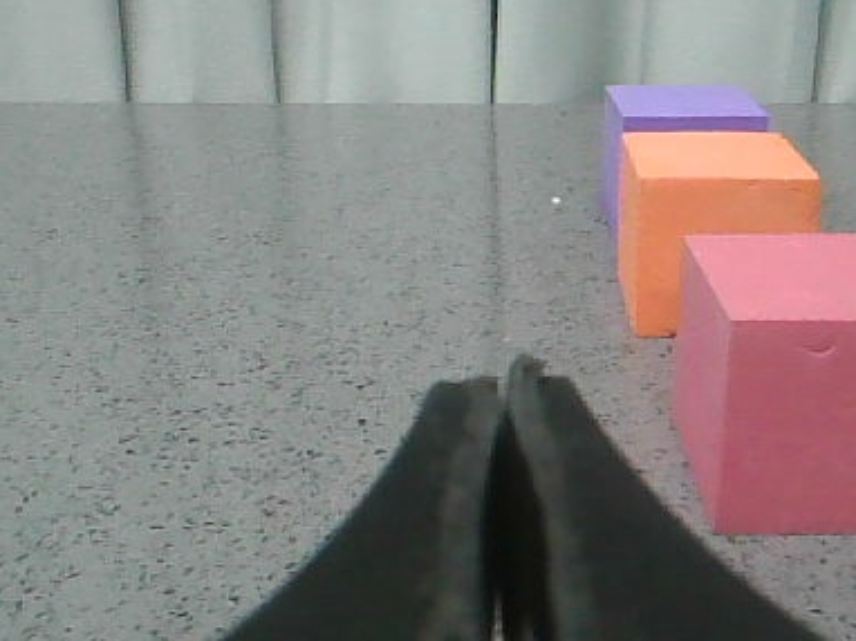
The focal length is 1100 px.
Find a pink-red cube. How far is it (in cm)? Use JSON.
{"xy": [823, 348], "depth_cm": 26.5}
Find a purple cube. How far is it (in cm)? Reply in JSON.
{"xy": [635, 106], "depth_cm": 47.0}
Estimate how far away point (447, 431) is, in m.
0.10
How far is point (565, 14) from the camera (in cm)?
71.8
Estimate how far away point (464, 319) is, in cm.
40.5
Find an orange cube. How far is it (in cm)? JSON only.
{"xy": [689, 180], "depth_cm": 37.4}
